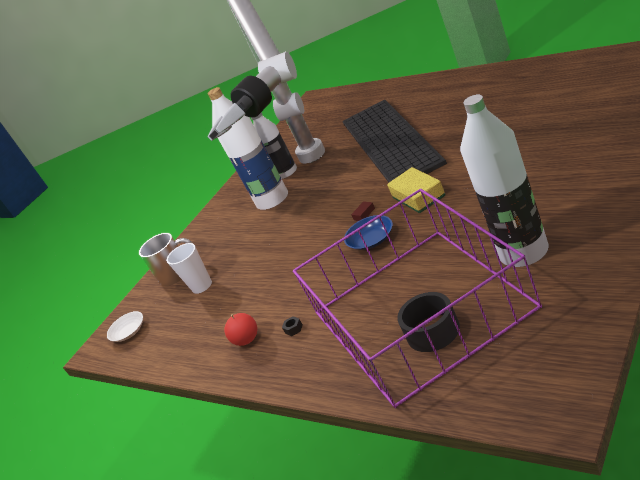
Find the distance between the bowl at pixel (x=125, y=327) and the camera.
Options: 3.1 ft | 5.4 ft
5.4 ft
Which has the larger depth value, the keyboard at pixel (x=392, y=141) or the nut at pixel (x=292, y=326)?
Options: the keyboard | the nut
the keyboard
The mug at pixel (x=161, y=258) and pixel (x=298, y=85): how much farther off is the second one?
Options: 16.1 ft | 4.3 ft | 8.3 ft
8.3 ft
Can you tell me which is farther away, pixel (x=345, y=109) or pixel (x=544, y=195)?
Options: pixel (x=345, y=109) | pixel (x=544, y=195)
pixel (x=345, y=109)
